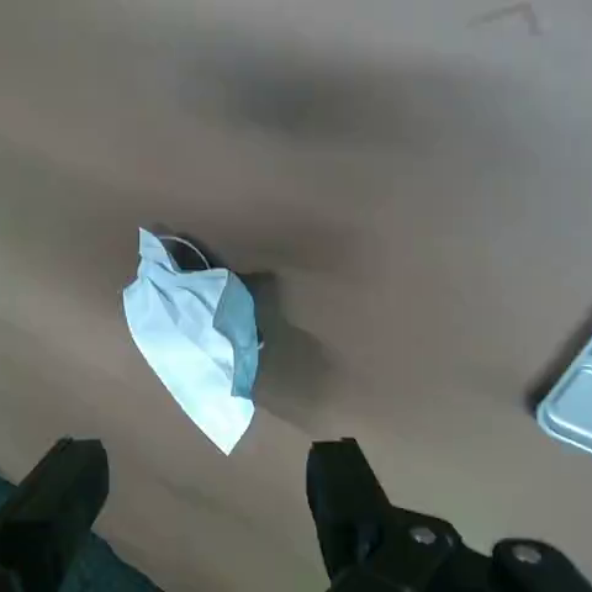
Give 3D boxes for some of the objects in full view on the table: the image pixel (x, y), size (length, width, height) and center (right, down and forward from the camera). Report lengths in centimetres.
light blue face mask: [197, 331]; [13.9, 11.4, 6.4]; [-8.1, 2.5, 35.0] cm

